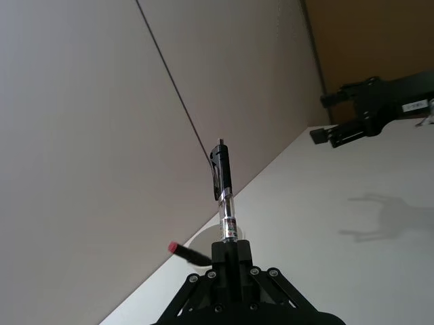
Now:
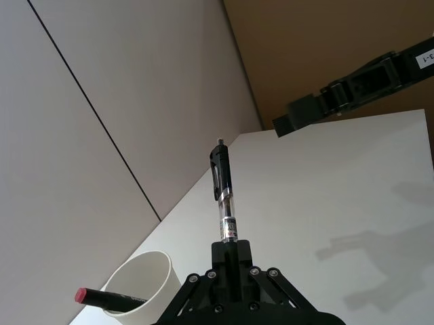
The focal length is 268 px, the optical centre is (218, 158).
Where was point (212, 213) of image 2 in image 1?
[275, 198]
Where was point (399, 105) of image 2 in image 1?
out of view
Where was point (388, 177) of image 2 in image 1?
out of view
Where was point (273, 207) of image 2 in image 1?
[340, 201]
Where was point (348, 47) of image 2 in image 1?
out of view
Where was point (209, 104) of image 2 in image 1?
[282, 96]
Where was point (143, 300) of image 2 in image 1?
hidden
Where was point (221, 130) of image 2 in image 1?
[291, 122]
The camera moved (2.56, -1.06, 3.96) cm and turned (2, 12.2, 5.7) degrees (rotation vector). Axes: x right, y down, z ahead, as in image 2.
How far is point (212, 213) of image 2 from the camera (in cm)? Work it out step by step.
Match in image 1: (275, 198)
Lens distortion: small
Without the rotation = (275, 198) rotated by (-2, -12.2, -5.7) degrees = (221, 204)
Shift in x = 221 - 212 = 9 px, too small to triangulate
Estimated depth ≈ 55.5 cm
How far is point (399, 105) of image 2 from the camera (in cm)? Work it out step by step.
Match in image 1: out of view, so can't triangulate
Estimated depth ≈ 70.2 cm
